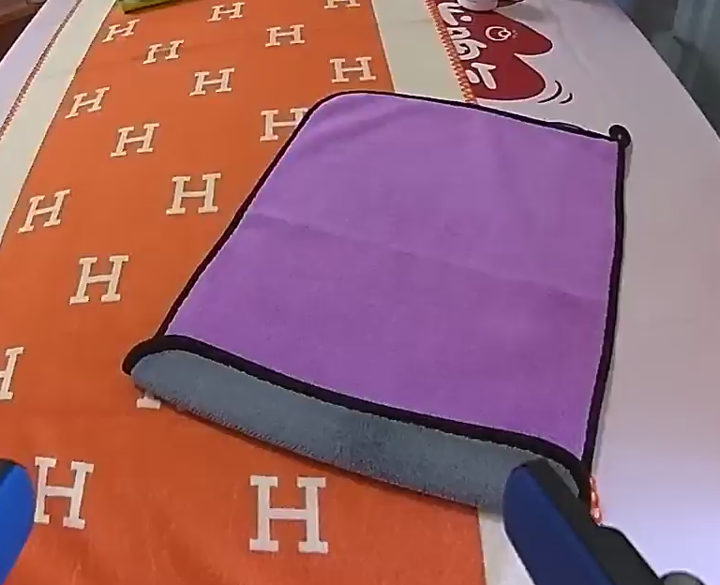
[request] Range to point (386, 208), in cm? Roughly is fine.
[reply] about 44 centimetres
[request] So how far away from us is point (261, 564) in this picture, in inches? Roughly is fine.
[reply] about 12 inches
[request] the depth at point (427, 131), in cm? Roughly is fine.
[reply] about 49 centimetres
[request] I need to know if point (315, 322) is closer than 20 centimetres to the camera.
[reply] no
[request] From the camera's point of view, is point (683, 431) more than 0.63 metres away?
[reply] no
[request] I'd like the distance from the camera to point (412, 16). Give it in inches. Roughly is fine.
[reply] about 25 inches
